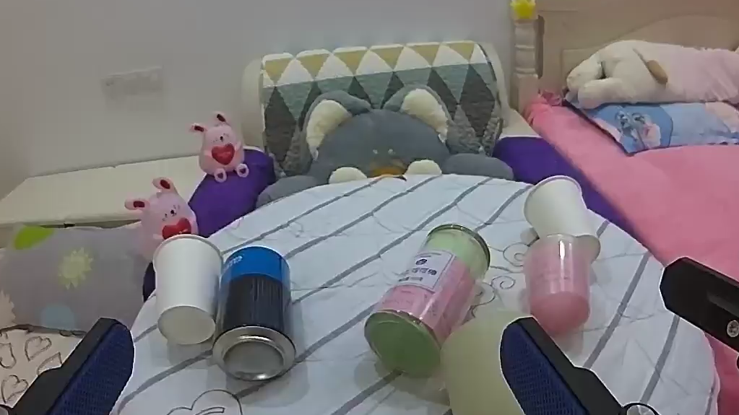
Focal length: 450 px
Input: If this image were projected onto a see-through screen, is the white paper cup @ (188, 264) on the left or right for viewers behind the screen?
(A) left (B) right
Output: (B) right
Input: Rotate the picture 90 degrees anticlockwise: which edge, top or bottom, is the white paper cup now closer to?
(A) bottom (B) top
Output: (A) bottom
